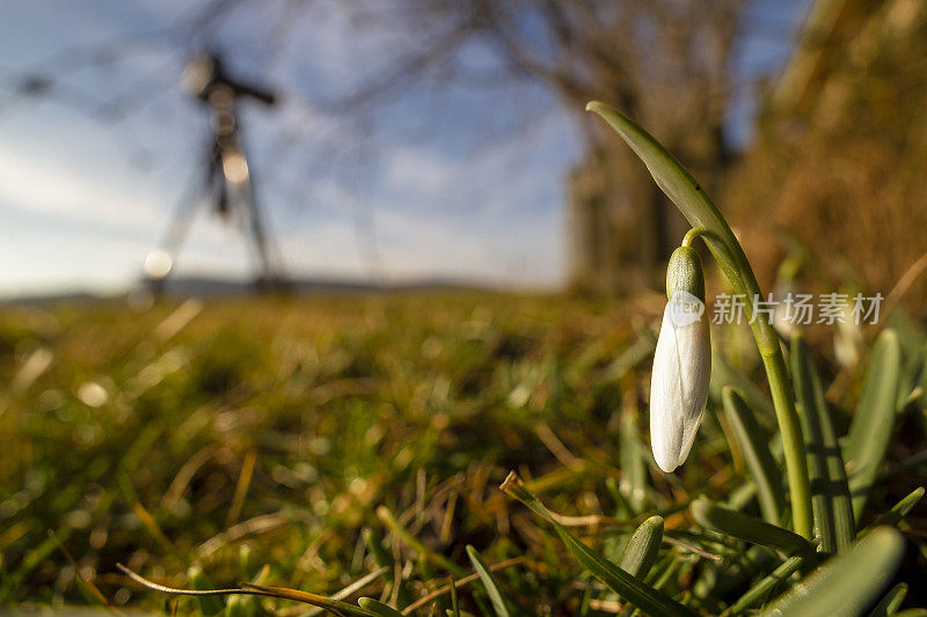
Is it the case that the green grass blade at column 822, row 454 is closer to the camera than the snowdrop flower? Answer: no
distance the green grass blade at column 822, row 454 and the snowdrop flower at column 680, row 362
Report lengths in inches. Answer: 1.6 inches
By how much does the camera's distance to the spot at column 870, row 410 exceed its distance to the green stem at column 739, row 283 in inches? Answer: 1.1 inches
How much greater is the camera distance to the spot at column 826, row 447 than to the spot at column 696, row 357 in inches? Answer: 1.0 inches
